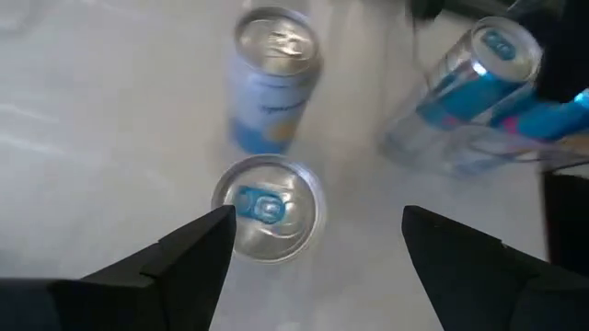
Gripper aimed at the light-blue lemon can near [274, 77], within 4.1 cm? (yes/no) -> No.
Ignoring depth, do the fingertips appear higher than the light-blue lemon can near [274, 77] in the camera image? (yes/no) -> No.
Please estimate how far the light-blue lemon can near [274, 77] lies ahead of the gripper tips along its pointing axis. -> 3.3 in.
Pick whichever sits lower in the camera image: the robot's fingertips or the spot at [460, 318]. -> The spot at [460, 318].
